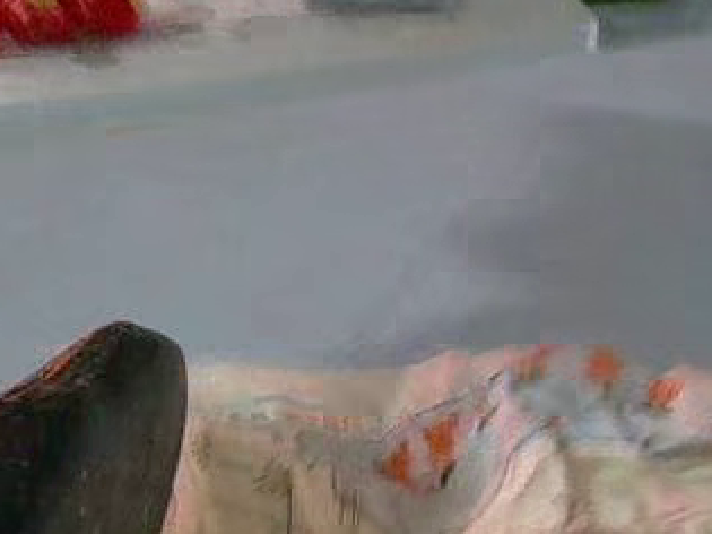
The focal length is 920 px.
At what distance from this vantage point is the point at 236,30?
1009 millimetres

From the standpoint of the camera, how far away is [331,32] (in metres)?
0.999

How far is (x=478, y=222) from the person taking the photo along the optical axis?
258 millimetres

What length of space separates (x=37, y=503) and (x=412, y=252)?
187 mm

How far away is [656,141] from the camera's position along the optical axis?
29.7 cm

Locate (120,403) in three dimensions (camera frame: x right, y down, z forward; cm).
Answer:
(-2.1, 1.2, 8.3)

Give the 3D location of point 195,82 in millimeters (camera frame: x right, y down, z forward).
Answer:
(-161, -184, 930)

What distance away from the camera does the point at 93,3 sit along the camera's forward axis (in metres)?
0.971

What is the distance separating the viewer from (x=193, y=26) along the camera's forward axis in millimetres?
1016

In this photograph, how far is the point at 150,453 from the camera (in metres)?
0.092

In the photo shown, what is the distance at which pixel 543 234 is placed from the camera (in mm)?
254

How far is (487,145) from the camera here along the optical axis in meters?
0.293

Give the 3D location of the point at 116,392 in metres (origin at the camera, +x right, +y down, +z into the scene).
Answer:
(-0.022, 0.011, 0.083)
